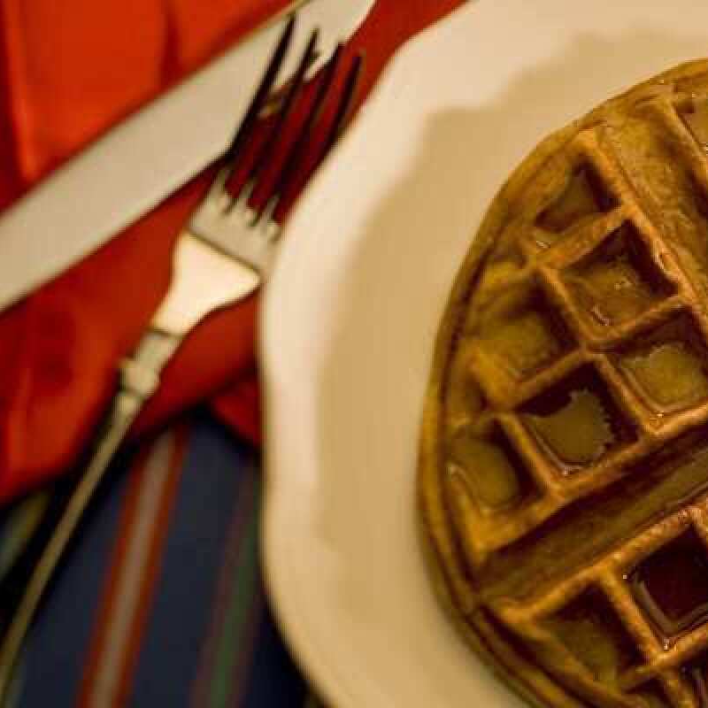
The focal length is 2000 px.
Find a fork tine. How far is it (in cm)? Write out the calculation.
Location: (255, 104)
Opposite edges: (212, 191), (296, 15)
Size in the image = sqrt((296 - 212)**2 + (191 - 15)**2) = 195 px
Real size ~ 4.3 cm
Depth = focal length * real size / size in the image = 2000 * 4.3 / 195 = 44.1 cm
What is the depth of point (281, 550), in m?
0.424
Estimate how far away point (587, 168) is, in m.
0.416
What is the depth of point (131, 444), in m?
0.448
